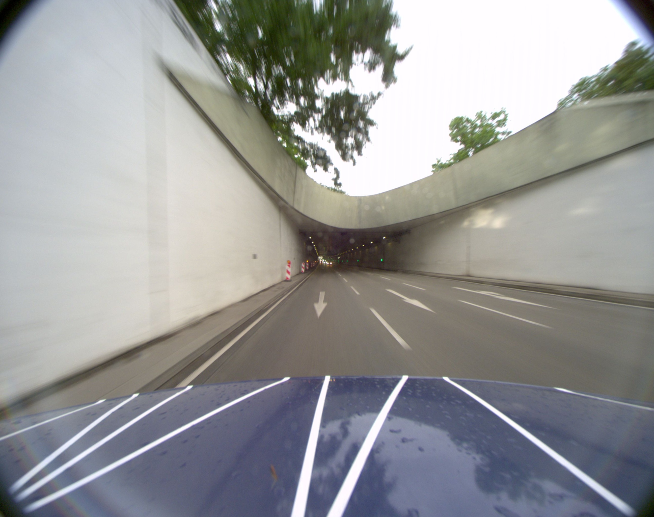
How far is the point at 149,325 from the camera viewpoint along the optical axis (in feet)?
13.1

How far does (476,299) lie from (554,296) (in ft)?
9.69

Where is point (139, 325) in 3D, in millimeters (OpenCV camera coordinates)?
(-3112, 1065, 3795)

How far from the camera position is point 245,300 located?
28.4 feet

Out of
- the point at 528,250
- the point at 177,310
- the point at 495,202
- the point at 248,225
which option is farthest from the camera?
the point at 495,202

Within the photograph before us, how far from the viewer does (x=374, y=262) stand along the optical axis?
147ft

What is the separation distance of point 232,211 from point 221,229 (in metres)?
1.08

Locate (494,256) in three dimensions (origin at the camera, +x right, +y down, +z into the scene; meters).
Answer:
(9.91, -0.29, 13.70)

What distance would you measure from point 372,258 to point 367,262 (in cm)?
509

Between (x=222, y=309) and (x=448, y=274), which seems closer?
(x=222, y=309)

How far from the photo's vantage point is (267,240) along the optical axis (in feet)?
39.5

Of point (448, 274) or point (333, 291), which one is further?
point (448, 274)

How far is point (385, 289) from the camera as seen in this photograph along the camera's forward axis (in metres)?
12.5

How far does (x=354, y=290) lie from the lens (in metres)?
12.3

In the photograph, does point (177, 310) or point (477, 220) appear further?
point (477, 220)

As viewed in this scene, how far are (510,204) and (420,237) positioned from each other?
37.6ft

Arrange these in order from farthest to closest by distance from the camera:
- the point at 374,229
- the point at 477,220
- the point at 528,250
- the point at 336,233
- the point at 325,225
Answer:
the point at 336,233 > the point at 374,229 > the point at 325,225 > the point at 477,220 > the point at 528,250

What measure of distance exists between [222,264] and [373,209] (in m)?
20.5

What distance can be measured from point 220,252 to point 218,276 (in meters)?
0.73

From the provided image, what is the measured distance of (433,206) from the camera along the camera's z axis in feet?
59.8

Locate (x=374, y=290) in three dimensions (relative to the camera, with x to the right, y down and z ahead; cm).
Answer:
(247, 156, 1220)

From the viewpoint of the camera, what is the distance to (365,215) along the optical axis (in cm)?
2544

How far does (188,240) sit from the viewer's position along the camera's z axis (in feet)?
16.9
